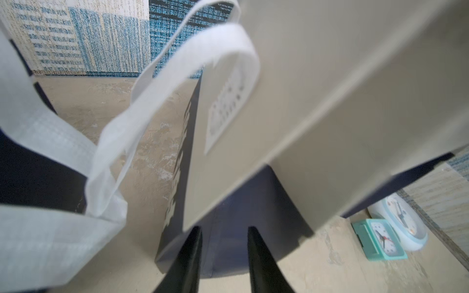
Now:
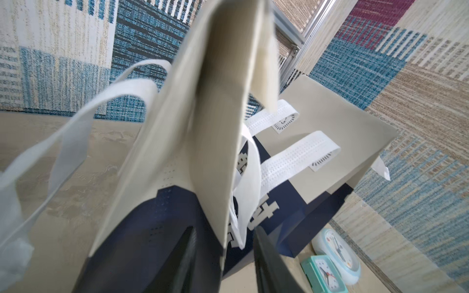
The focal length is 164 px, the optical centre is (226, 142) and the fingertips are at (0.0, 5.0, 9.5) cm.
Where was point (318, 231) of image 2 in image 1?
[385, 196]
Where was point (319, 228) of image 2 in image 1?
[385, 195]
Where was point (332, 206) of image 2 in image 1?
[412, 173]
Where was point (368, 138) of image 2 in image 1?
out of view
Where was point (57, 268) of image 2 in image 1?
[137, 208]
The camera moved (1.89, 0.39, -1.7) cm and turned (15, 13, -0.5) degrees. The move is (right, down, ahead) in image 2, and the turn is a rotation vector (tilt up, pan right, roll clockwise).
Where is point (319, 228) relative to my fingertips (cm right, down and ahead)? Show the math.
Match in image 1: (385, 195)
Lens distortion: small
Corrected for the turn = (385, 195) rotated by (-15, -13, 0.5) degrees = (337, 235)
Disparity in x = 337 - 319 = 18 px
Pixels from centre = 337 - 226 = 111 px
Depth = (focal length · move right - pixels from centre · move ahead) / disparity = (164 · 1.89 - 111 · (-1.7)) / 18 = (309.96 - (-188.7)) / 18 = 498.66 / 18 = 27.7 cm
Right of the camera ≈ 15.6 cm
Down from the camera ≈ 13.7 cm
From the fingertips = (right, down, depth) - fingertips = (15.6, 13.7, 27.7) - (0.0, 5.0, 9.5) = (15.6, 8.7, 18.2) cm
Between the fingers? no
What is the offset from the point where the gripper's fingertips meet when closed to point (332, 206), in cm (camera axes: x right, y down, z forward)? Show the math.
Match in image 1: (412, 173)
Lens distortion: small
Corrected for the turn = (412, 173) rotated by (-15, -13, 0.5) degrees = (353, 211)
Disparity in x = 353 - 332 = 21 px
Pixels from centre = 353 - 226 = 127 px
Depth = (focal length · move right - pixels from centre · move ahead) / disparity = (164 · 1.89 - 127 · (-1.7)) / 21 = (309.96 - (-215.9)) / 21 = 525.86 / 21 = 25.0 cm
Right of the camera ≈ 16.2 cm
Down from the camera ≈ 9.2 cm
From the fingertips = (right, down, depth) - fingertips = (16.2, 9.2, 25.0) - (0.0, 5.0, 9.5) = (16.2, 4.2, 15.5) cm
Between the fingers? no
